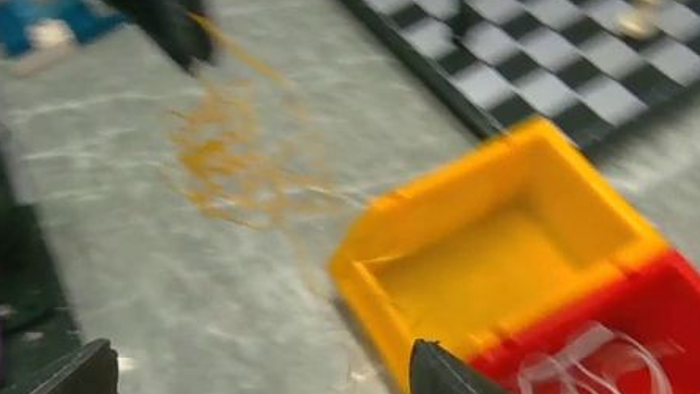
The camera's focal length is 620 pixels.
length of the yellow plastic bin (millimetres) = 186
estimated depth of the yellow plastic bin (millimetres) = 474
